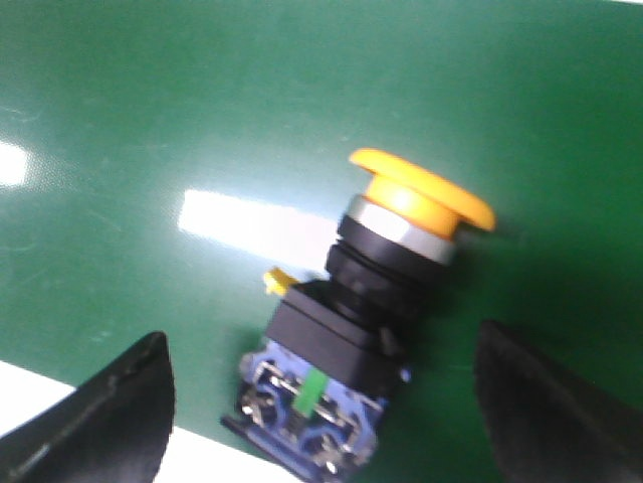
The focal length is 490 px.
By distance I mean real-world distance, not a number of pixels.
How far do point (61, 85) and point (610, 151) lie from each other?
16.8 cm

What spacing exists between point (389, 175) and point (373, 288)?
0.03 meters

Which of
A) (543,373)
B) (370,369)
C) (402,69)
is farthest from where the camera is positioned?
(402,69)

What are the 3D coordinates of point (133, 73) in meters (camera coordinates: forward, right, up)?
(0.159, -0.062, 0.050)

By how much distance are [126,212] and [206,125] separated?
0.04 metres

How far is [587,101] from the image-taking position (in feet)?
0.43

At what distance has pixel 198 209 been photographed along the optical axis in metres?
0.15

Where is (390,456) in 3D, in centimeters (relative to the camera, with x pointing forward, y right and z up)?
(13.7, 1.8, -6.2)

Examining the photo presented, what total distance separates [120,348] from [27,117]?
0.273 ft

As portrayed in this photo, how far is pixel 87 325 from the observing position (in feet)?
0.51

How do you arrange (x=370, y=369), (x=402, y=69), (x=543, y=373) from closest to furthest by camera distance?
1. (x=543, y=373)
2. (x=370, y=369)
3. (x=402, y=69)

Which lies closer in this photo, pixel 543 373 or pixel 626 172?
pixel 543 373

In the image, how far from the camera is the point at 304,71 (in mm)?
149

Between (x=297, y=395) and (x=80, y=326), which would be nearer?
(x=297, y=395)

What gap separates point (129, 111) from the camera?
0.16 metres

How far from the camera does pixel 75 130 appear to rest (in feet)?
0.53

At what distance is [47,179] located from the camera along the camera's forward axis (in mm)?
163

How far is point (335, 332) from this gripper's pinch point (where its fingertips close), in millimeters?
8

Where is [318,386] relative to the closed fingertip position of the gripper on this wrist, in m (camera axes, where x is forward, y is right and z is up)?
(0.010, -0.002, -0.009)

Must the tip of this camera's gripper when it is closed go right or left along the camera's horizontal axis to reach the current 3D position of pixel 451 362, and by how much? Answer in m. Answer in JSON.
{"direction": "right", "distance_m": 0.034}

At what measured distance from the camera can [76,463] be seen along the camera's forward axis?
0.07 meters

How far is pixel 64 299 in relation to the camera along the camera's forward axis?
6.26 inches

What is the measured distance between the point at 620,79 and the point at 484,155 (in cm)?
3.9

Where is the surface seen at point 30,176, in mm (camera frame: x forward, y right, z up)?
(164, -97, 18)

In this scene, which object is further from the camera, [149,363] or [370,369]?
[370,369]

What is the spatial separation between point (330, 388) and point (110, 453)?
58mm

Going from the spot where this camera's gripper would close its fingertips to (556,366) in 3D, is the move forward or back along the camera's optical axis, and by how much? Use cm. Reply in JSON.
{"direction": "back", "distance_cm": 2.5}
